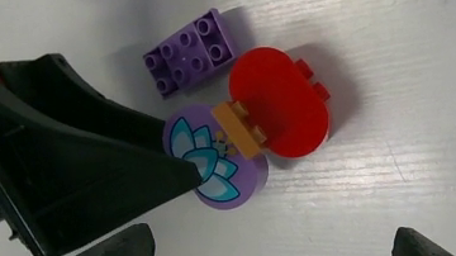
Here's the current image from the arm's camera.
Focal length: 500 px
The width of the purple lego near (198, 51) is 3 cm.
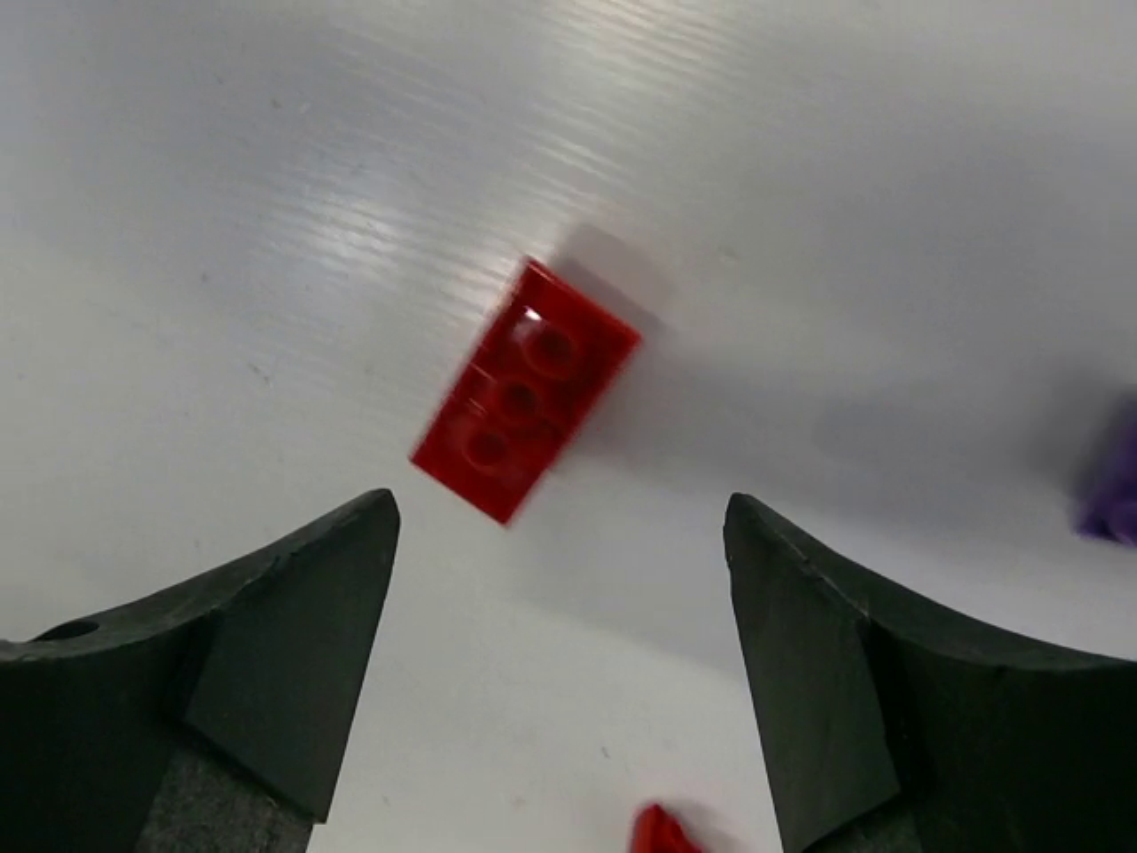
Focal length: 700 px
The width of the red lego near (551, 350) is 3 cm.
